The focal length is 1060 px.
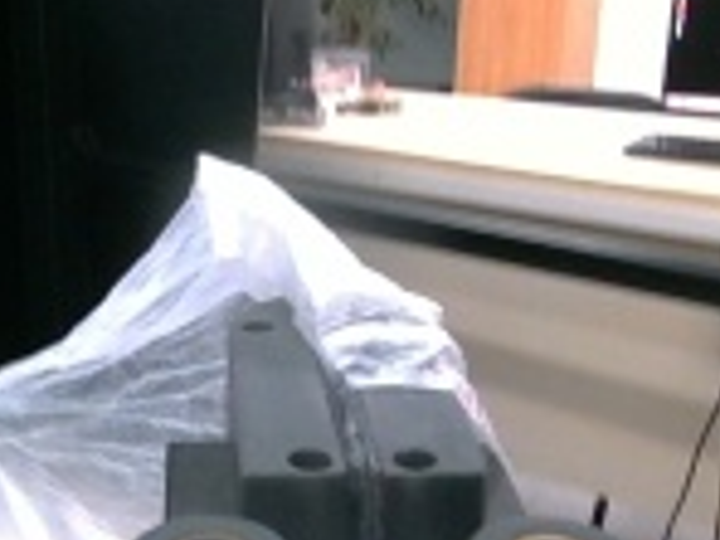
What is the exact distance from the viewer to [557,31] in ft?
15.396

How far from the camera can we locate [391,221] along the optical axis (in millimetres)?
1342

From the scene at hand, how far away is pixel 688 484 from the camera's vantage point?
161.6cm

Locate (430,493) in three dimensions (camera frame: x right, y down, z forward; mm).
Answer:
(5, 17, 81)

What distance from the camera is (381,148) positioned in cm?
174.2

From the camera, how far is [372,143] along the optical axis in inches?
69.83

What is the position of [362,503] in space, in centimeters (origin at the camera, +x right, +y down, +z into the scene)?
(0.0, 1.8, 8.2)

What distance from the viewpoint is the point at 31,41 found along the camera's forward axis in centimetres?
150.1

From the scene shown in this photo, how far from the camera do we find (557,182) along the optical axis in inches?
61.16

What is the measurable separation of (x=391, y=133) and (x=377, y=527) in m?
1.826

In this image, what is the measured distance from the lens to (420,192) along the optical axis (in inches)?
66.14

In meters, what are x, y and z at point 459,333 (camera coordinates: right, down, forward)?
(0.158, 0.107, 1.781)

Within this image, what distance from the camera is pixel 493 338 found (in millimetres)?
1750
